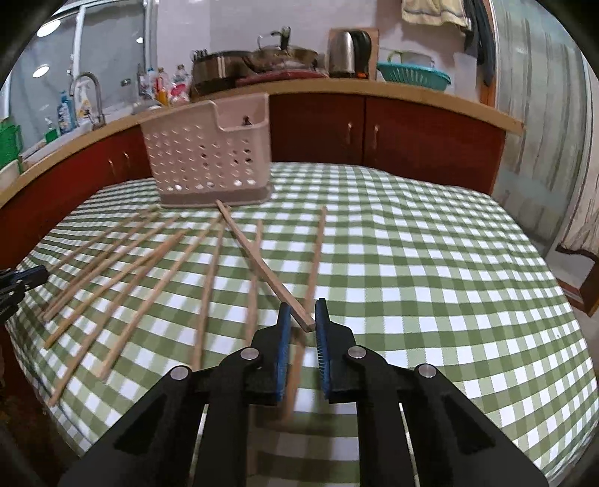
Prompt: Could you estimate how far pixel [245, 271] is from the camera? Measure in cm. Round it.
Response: About 20 centimetres from the camera.

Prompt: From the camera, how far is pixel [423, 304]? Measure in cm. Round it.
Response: It's 16 centimetres away.

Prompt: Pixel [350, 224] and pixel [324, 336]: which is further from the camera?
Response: The more distant is pixel [350, 224].

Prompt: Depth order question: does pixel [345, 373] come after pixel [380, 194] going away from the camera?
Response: No

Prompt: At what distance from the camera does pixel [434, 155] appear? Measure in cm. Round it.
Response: Looks like 46 centimetres.

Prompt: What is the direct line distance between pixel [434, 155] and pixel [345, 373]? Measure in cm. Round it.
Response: Roughly 58 centimetres.

